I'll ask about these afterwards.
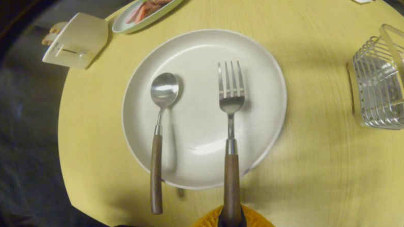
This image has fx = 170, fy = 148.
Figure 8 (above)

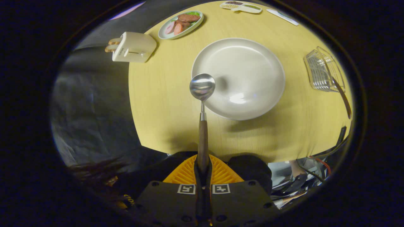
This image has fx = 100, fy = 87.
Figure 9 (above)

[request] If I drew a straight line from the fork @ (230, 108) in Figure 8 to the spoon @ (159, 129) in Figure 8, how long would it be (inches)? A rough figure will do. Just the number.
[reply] 4
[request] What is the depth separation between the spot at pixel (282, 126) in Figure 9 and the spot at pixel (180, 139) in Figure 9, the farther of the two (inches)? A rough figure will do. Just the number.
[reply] 4
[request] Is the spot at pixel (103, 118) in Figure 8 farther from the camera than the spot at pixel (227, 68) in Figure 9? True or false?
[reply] true
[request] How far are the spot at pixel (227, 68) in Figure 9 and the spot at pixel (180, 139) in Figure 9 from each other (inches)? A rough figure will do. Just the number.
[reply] 9
